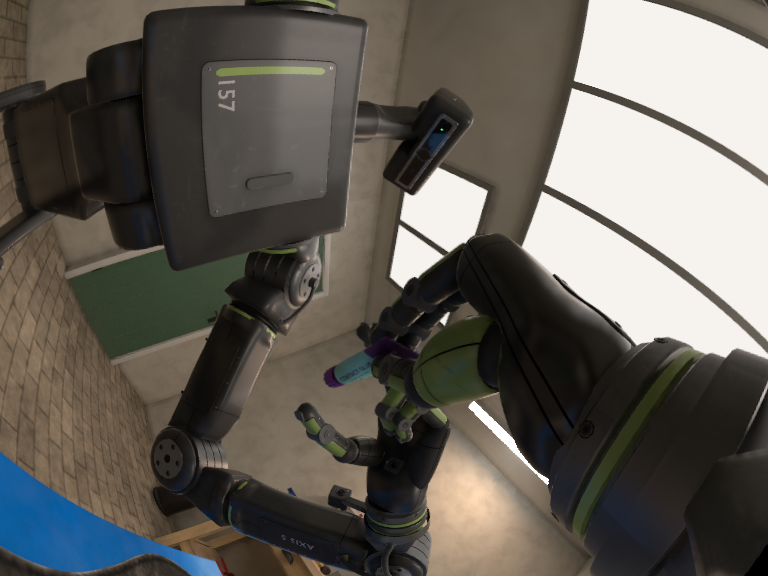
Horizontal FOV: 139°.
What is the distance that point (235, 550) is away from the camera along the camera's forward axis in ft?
5.20

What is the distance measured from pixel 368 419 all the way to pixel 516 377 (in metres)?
2.92

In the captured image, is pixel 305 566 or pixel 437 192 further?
pixel 437 192

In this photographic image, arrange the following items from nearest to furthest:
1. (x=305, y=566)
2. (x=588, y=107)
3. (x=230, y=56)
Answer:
1. (x=230, y=56)
2. (x=588, y=107)
3. (x=305, y=566)

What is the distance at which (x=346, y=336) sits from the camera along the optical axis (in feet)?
11.66

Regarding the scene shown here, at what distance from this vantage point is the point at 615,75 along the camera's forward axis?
3.208ft

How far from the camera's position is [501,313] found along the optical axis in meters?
0.10

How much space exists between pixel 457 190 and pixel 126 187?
6.667ft

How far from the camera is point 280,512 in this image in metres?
0.27

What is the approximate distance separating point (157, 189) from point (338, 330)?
3.31 meters

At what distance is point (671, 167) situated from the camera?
93.1 cm

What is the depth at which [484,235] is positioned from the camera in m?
0.13

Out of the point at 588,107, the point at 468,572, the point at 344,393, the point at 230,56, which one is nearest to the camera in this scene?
the point at 230,56

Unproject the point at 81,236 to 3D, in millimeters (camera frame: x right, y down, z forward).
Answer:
(-1943, -331, 1362)

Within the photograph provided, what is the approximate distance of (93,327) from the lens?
1.60 metres

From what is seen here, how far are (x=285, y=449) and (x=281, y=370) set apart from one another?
0.88 meters

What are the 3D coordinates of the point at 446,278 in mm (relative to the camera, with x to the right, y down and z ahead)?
(30, -5, 150)

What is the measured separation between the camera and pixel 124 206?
10.40 inches

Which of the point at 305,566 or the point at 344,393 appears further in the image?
the point at 344,393

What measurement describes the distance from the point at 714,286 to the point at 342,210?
162.5 centimetres

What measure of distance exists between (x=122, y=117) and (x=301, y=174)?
0.22 meters

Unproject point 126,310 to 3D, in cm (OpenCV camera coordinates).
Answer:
(-183.5, 16.0, 174.1)

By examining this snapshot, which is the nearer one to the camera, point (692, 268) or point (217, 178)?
point (217, 178)
